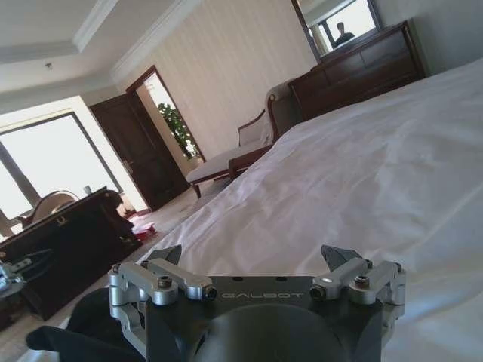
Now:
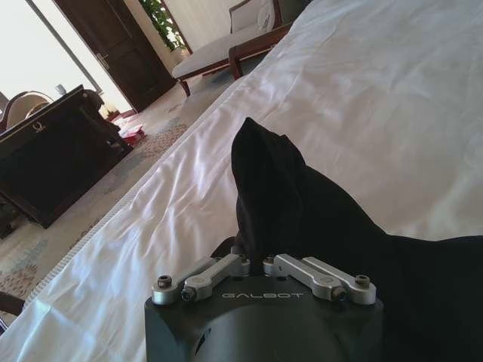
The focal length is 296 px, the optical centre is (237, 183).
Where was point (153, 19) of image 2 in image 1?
[175, 134]
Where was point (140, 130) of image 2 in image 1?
[152, 227]
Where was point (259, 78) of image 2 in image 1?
[239, 184]
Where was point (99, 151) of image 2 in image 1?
[111, 246]
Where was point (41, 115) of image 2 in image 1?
[66, 210]
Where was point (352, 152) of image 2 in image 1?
[270, 233]
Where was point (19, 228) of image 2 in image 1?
[18, 321]
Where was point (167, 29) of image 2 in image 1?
[187, 141]
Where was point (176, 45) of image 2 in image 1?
[193, 154]
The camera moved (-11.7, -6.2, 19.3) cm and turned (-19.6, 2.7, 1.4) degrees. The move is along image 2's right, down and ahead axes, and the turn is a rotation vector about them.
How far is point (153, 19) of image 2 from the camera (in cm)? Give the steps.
Match in image 1: (175, 134)
Lens distortion: small
Without the rotation = (175, 134) rotated by (19.6, -2.7, -1.4) degrees = (148, 20)
Shift in x = 148 - 153 = -5 px, too small to triangulate
Estimated depth ≈ 473.8 cm
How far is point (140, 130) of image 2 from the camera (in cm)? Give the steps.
Match in image 1: (152, 227)
Lens distortion: small
Without the rotation = (152, 227) rotated by (19.6, -2.7, -1.4) degrees = (136, 127)
Shift in x = 136 - 140 = -4 px, too small to triangulate
Estimated depth ≈ 345.1 cm
